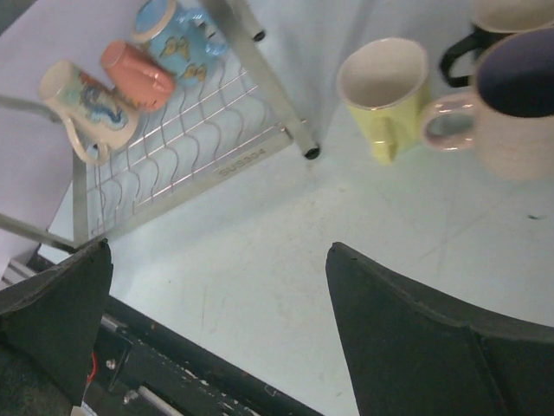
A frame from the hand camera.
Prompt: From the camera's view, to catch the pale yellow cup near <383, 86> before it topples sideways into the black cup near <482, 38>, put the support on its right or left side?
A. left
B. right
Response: B

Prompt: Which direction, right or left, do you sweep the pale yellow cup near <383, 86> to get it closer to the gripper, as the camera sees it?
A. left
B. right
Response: A

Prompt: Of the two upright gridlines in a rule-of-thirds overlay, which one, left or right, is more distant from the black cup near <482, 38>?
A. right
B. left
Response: B

